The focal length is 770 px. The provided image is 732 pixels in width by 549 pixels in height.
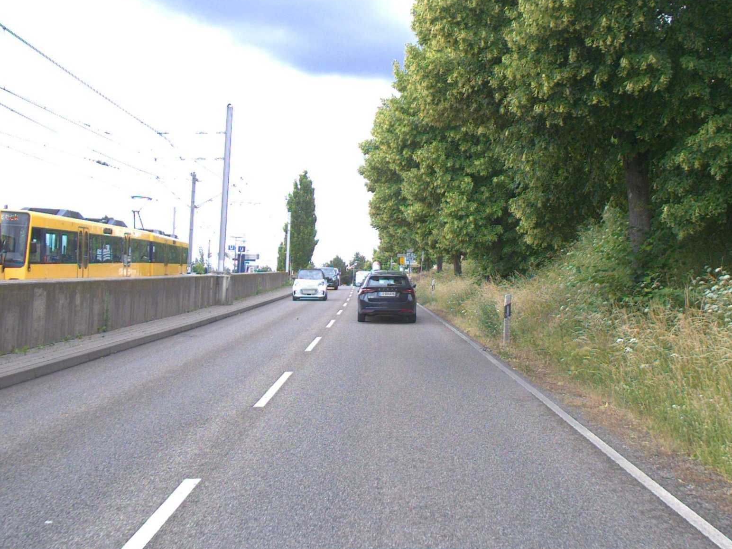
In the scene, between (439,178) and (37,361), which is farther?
(439,178)

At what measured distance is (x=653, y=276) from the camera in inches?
489

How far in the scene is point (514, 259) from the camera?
86.2ft

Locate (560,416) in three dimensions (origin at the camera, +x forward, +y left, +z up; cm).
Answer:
(815, -209, -145)

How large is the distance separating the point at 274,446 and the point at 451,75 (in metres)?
7.04

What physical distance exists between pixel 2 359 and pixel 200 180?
1597 inches

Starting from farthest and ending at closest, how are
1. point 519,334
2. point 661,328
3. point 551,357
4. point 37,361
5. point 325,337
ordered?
1. point 325,337
2. point 519,334
3. point 551,357
4. point 37,361
5. point 661,328

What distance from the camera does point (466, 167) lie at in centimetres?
2550

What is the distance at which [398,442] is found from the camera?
6949 mm

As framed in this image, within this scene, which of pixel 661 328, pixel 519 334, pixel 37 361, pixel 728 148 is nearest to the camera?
pixel 661 328

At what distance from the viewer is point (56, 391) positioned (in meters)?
10.0

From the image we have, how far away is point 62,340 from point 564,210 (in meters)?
9.56

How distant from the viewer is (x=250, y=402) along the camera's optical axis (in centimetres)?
907

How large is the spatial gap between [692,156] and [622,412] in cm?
386

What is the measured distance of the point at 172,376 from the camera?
11365mm

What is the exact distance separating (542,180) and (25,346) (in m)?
9.55

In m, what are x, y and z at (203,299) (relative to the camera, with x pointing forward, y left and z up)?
(25.52, 5.35, -0.78)

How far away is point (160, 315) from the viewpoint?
20.4 m

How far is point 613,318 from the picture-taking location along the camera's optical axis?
11.7m

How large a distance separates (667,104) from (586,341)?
3612 millimetres

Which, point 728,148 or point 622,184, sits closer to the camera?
point 728,148

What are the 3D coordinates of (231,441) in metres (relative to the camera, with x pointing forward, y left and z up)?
(6.94, 1.20, -1.42)

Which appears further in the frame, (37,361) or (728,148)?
(37,361)
